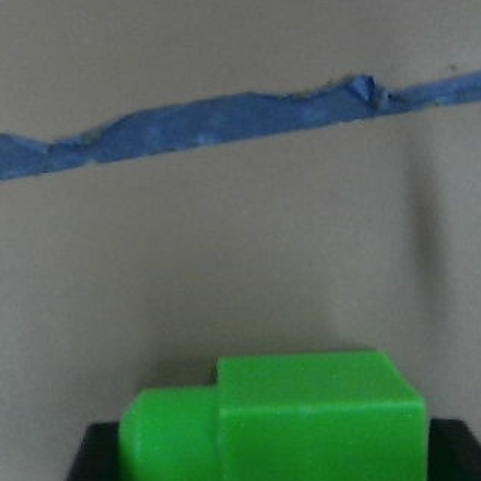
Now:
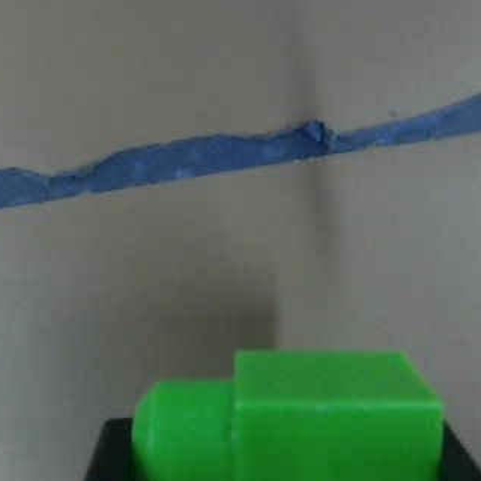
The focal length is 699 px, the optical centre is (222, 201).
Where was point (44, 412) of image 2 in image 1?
[40, 430]
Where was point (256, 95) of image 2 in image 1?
[292, 46]
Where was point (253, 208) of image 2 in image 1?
[289, 180]
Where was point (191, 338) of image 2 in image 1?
[216, 338]
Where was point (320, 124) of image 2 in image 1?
[369, 79]
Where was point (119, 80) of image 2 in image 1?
[130, 28]
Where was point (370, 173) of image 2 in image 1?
[427, 138]
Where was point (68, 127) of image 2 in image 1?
[70, 84]
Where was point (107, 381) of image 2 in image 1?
[116, 390]
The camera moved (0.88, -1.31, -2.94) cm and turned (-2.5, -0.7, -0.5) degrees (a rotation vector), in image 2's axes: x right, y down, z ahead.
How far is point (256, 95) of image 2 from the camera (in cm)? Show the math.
In image 1: (292, 46)
Lens distortion: small
Without the rotation = (292, 46) rotated by (2.5, 0.7, 0.5) degrees = (303, 14)
Shift in y = 14 - 95 = -81 px
Pixels from centre = 14 - 201 = -187 px
Depth = (focal length · move down - pixels from centre · move ahead) / shift = (699 · (-1.31) - (-187) · (-2.94)) / (-81) = (-915.69 - 549.78) / (-81) = -1465.47 / (-81) = 18.1 cm
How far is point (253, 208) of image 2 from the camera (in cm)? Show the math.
In image 1: (289, 180)
Lens distortion: small
Without the rotation = (289, 180) rotated by (2.5, 0.7, 0.5) degrees = (298, 150)
Shift in y = 150 - 208 = -58 px
Pixels from centre = 150 - 201 = -51 px
Depth = (focal length · move down - pixels from centre · move ahead) / shift = (699 · (-1.31) - (-51) · (-2.94)) / (-58) = (-915.69 - 149.94) / (-58) = -1065.63 / (-58) = 18.4 cm
